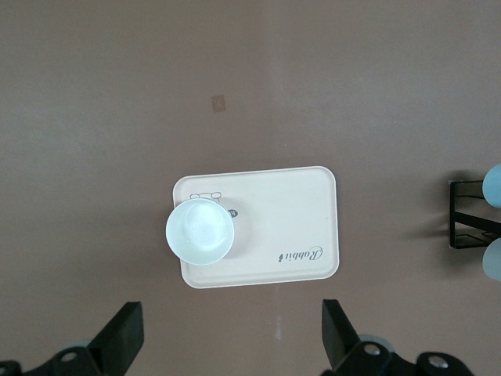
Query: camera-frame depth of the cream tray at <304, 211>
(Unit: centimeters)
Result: 58.0 cm
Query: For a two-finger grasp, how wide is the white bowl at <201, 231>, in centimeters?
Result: 11.9 cm
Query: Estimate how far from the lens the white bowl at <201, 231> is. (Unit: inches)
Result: 22.4 in
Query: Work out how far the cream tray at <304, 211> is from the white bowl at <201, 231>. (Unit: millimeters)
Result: 199 mm
